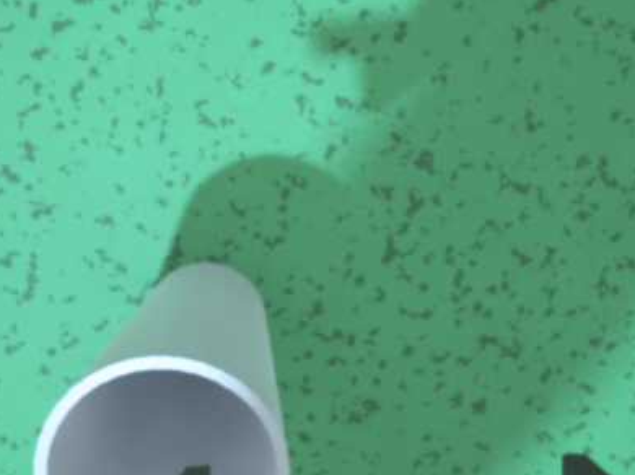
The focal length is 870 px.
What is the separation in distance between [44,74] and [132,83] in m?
0.031

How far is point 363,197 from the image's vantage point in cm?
32.6

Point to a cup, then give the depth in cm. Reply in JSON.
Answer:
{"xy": [171, 423], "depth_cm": 30.2}

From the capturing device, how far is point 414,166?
0.323 metres

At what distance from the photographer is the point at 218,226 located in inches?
12.89

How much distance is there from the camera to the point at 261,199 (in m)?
0.325

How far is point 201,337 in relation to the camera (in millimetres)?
240

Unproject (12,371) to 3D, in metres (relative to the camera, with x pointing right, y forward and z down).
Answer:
(-0.117, 0.340, 0.051)

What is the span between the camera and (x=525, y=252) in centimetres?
33.3

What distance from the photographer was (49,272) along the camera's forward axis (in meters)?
0.330

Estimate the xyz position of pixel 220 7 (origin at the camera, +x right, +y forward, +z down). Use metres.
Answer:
(-0.035, 0.306, -0.082)

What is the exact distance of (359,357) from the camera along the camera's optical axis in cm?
34.3
